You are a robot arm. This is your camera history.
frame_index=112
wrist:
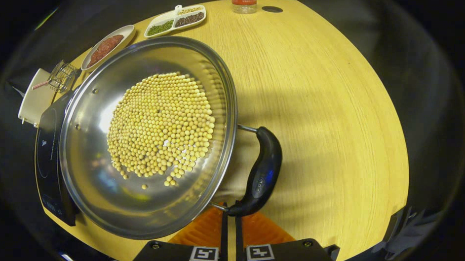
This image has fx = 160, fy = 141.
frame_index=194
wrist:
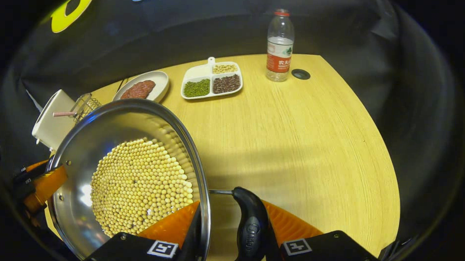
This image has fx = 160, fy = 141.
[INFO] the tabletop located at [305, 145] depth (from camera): 28.5 cm.
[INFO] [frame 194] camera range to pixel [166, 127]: 17.4 cm.
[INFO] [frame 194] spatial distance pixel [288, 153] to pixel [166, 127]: 21.9 cm.
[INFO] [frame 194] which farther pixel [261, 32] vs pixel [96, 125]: Pixel [261, 32].
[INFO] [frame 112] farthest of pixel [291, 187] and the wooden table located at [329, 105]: The wooden table located at [329, 105].
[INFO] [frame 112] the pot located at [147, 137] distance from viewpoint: 18.8 cm.
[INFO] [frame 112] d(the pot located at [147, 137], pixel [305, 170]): 20.8 cm.
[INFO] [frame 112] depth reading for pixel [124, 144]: 18.9 cm.
